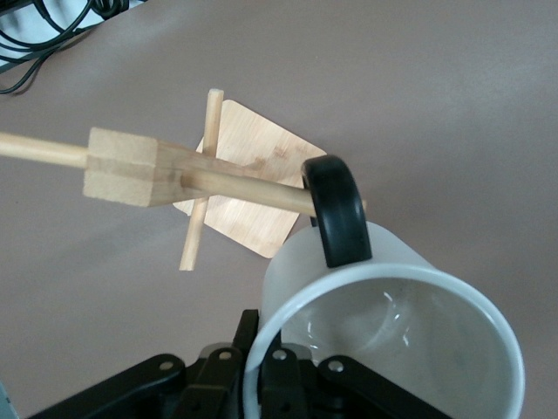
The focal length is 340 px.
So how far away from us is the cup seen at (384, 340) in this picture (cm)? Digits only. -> 19.3
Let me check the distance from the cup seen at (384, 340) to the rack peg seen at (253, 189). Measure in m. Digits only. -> 0.121
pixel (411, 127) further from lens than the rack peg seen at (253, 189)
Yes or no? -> yes
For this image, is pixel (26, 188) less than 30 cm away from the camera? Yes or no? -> no
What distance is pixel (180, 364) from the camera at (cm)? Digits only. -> 11.2
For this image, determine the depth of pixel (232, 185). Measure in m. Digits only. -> 0.141
